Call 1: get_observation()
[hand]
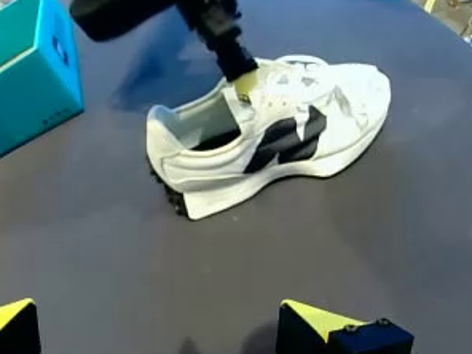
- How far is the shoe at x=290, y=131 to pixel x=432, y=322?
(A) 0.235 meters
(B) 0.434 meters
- (A) 0.235 meters
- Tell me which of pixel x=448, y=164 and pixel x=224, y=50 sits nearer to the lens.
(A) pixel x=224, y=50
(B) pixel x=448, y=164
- (A) pixel x=224, y=50
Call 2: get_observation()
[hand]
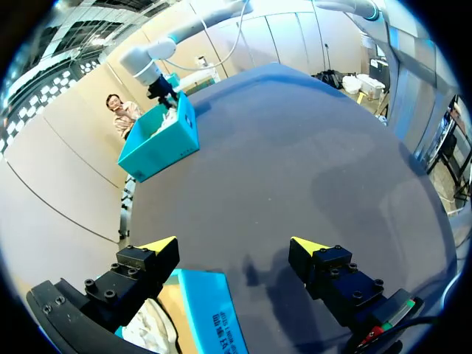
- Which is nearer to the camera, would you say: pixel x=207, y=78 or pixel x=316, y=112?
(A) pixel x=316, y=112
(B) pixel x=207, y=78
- (A) pixel x=316, y=112
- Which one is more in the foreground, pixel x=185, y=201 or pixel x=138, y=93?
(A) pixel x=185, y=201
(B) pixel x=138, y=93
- (A) pixel x=185, y=201
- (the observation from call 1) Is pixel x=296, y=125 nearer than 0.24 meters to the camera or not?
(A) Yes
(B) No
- (B) No
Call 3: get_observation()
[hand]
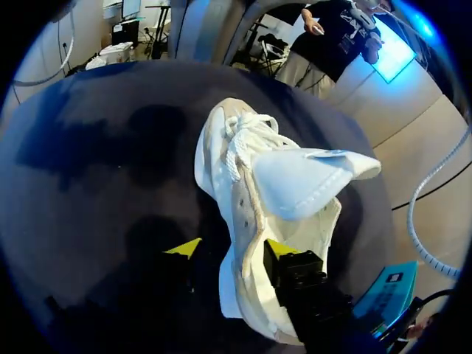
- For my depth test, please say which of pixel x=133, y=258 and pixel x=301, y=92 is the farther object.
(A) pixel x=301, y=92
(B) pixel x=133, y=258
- (A) pixel x=301, y=92
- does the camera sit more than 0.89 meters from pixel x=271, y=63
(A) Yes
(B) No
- (A) Yes
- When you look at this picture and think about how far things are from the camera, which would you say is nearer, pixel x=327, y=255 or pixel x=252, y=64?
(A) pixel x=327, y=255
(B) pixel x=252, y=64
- (A) pixel x=327, y=255
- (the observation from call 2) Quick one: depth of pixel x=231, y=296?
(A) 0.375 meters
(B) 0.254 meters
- (B) 0.254 meters
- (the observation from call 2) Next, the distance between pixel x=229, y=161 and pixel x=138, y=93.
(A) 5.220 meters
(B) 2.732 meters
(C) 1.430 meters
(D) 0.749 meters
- (B) 2.732 meters
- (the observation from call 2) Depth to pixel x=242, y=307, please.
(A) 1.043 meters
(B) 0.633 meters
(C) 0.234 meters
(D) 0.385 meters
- (C) 0.234 meters
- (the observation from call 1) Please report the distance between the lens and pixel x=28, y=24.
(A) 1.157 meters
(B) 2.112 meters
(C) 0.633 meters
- (C) 0.633 meters
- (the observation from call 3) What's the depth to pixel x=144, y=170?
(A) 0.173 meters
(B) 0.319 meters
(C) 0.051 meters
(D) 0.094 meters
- (A) 0.173 meters
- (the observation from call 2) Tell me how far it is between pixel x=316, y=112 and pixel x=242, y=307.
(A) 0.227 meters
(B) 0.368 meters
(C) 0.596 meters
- (C) 0.596 meters
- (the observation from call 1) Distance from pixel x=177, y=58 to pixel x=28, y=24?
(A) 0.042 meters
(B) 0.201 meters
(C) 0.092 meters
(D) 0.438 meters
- (D) 0.438 meters
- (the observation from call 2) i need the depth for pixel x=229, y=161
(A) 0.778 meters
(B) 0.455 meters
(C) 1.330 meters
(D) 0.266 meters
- (B) 0.455 meters
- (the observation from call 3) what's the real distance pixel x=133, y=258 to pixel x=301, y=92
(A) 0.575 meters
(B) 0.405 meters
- (A) 0.575 meters
